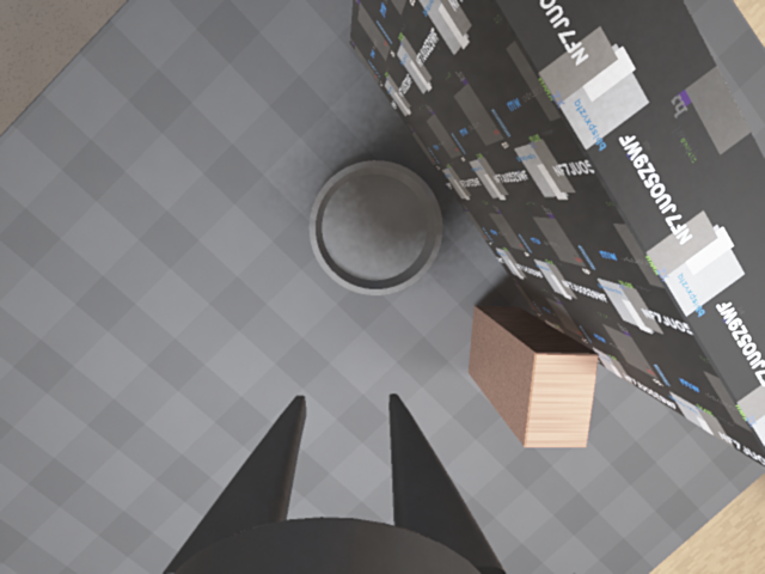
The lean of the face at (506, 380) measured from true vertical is 0 deg.
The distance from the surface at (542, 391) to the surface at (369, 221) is 14.9 cm.
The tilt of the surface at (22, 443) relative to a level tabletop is 0 deg.
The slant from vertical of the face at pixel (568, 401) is 90 deg.
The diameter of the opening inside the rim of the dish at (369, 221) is 7.7 cm.
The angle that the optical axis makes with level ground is 78 deg.
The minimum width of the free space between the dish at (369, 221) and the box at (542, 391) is 4.6 cm.
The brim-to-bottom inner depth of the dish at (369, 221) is 1.4 cm.
